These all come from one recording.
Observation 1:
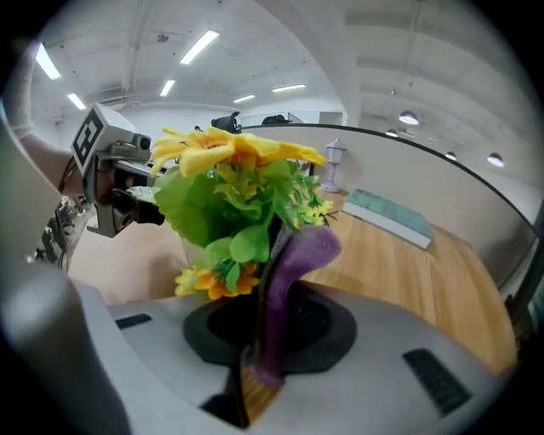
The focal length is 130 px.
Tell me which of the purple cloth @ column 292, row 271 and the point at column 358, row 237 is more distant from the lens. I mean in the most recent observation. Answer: the point at column 358, row 237
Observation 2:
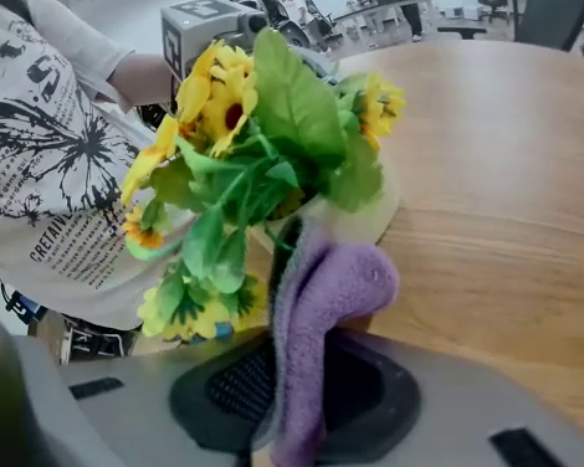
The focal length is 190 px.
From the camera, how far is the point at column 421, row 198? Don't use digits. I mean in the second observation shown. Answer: fourteen centimetres
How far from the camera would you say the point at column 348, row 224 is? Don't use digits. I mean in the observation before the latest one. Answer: twenty-seven centimetres
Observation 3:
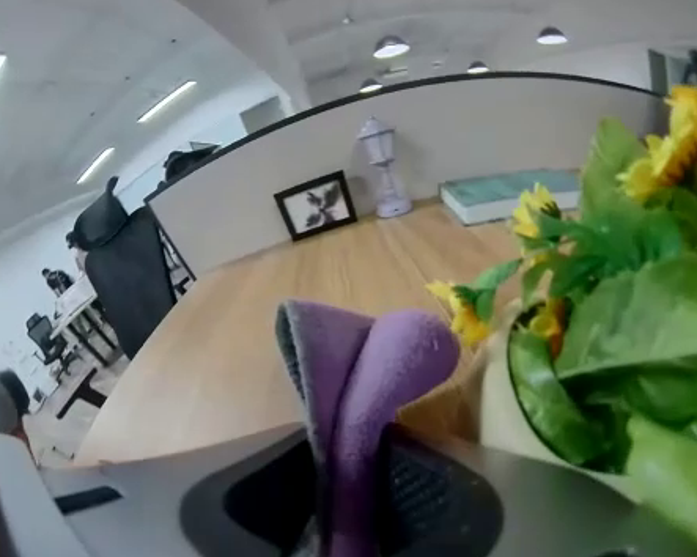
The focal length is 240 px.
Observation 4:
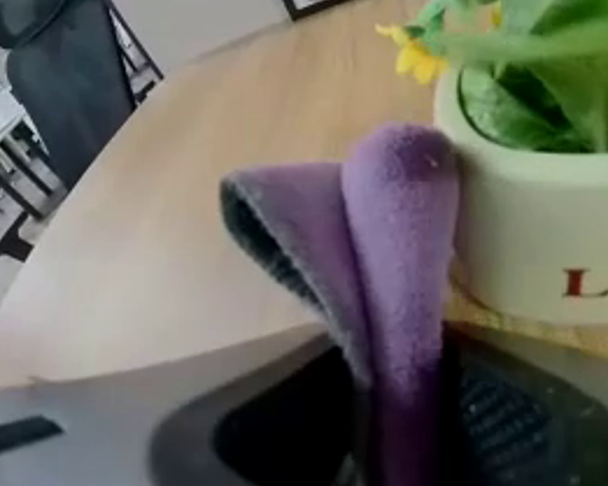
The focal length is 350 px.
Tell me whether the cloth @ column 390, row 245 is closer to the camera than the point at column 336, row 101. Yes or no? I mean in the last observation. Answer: yes
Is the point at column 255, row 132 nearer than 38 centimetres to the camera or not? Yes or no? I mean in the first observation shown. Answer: no
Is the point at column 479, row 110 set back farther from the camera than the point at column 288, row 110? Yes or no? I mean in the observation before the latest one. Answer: no
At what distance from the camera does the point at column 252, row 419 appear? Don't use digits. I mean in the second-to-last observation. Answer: seventeen centimetres
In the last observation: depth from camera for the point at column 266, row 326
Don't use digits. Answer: eighteen centimetres
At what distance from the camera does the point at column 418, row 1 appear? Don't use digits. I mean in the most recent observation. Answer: thirty-four centimetres
